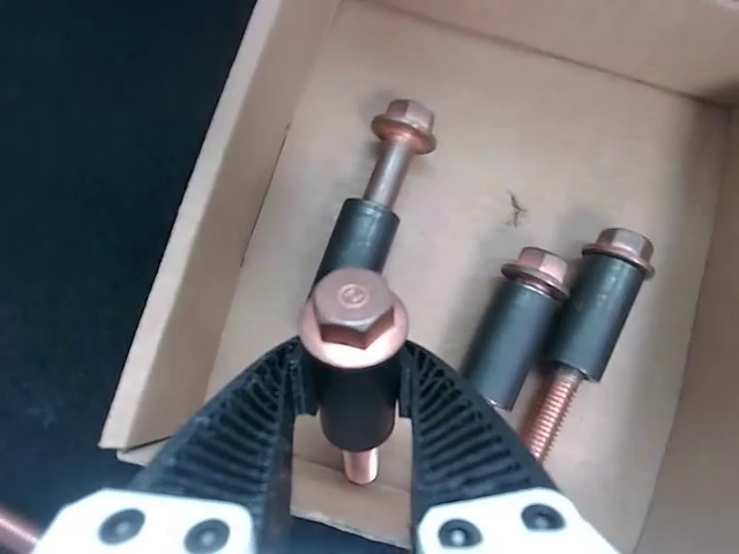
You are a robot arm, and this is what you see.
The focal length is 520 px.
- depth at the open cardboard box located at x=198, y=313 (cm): 14
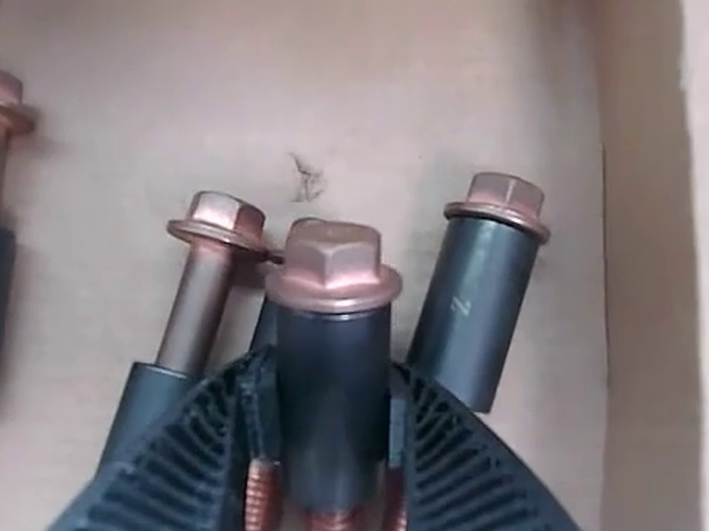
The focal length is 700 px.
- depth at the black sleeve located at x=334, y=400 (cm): 12
